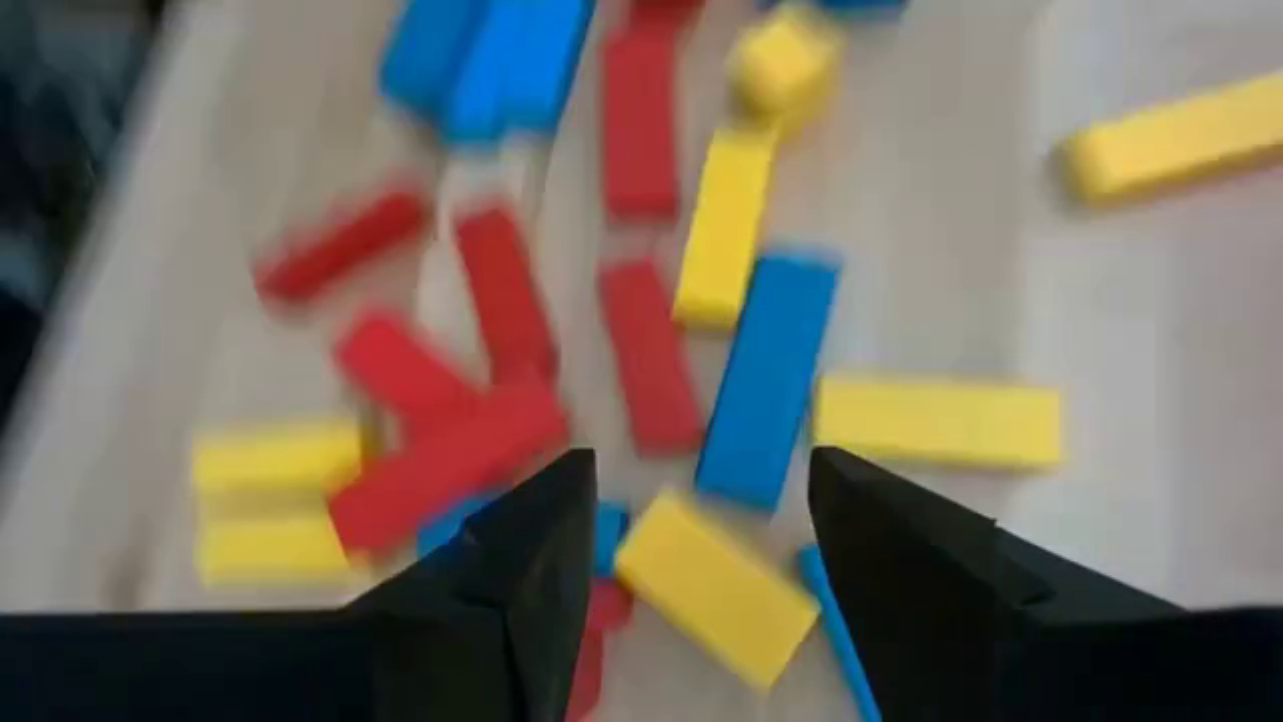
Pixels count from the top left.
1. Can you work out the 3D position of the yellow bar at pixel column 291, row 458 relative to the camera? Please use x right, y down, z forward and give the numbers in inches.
(-5.3, 1.4, 9.7)
